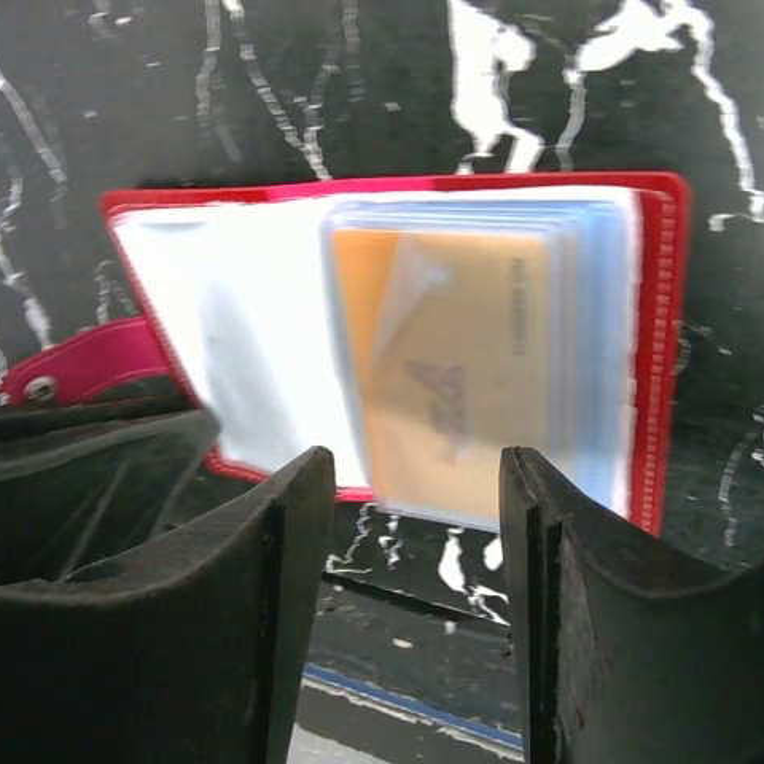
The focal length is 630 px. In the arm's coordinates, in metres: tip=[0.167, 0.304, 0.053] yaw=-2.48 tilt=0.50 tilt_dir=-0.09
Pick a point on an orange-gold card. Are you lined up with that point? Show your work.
Orange-gold card: at (446, 311)
Going straight down, the gripper lands at: (449, 409)
Gap right in the picture ≈ 0.000 m
Gap up in the picture ≈ 0.029 m
Picture right, in the arm's axes = (cos(yaw), sin(yaw)) = (cos(-2.48), sin(-2.48)) = (-0.789, -0.614)
Picture up, in the arm's axes = (-sin(yaw), cos(yaw)) = (0.614, -0.789)
Move = gap right * picture right + gap up * picture up = 0.000 * (-0.789, -0.614) + 0.029 * (0.614, -0.789) = (0.018, -0.023) m
New position = tip + move = (0.167, 0.304) + (0.018, -0.023) = (0.185, 0.281) m
Length of the move = sqrt(0.018^2 + (-0.023)^2) = 0.029 m
Lined up (within 0.02 m)? 0.029 >= 0.02, so no
